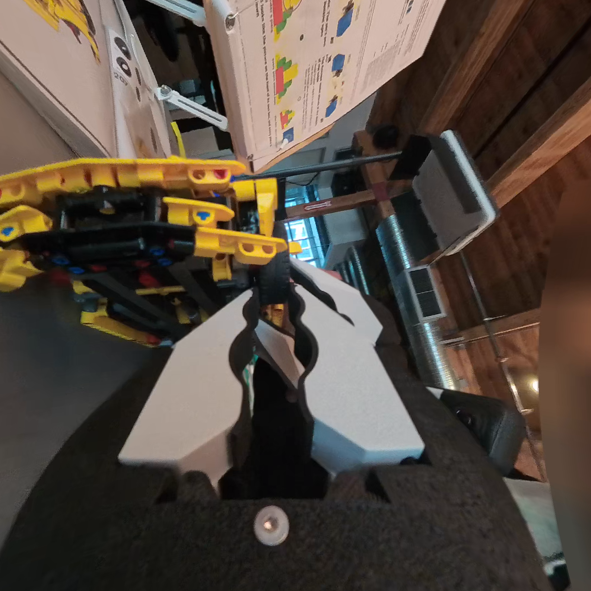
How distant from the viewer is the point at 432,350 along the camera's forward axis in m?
3.690

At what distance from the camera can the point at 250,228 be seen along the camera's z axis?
126mm

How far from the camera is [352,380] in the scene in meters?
0.082

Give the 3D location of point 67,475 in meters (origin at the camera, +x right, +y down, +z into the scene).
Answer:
(-0.046, 0.036, 0.055)

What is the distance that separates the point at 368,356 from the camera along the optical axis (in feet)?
0.300

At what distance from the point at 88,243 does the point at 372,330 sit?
0.570 ft

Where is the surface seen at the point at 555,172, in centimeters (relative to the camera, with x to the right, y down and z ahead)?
(220.2, -102.2, 278.4)

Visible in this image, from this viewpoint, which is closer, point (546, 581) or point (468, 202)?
point (546, 581)

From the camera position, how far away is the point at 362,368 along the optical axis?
87 mm

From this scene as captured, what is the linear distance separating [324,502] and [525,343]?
4.130 m

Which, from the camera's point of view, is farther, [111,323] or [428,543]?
[111,323]

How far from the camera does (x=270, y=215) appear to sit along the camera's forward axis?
0.129 m

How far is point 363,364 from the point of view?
0.289 ft

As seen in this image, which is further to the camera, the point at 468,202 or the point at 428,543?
the point at 468,202

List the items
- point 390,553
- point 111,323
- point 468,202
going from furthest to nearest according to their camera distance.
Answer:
point 468,202
point 111,323
point 390,553

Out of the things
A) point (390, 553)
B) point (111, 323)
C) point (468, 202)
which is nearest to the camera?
point (390, 553)

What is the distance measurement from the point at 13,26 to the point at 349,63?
1.587ft

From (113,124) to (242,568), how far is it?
1.052 feet

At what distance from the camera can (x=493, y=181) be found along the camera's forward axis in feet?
9.628

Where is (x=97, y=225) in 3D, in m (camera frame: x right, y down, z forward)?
(-0.067, -0.023, 0.100)

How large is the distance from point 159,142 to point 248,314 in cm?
43.9

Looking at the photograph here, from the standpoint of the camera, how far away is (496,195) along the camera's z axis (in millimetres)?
3072

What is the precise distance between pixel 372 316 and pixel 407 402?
0.139 m
